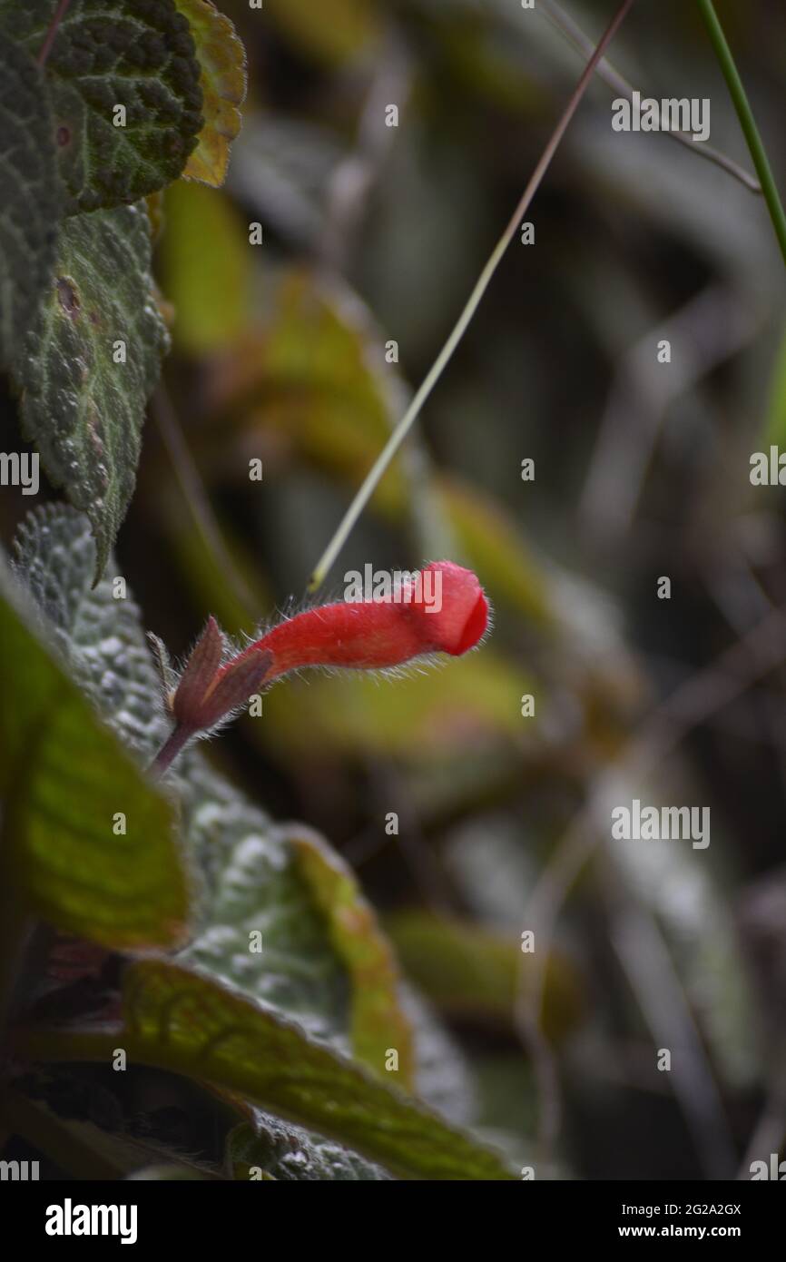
The hairy flower tube at (329, 643) to the green leaf at (271, 1073), how far in inches? Use a full sentence.
The vector from the hairy flower tube at (329, 643) to the green leaf at (271, 1073) has a length of 1.6 in.
The hairy flower tube — real length in inches? Use a full sentence.
At full length, the hairy flower tube measures close to 1.2 in.
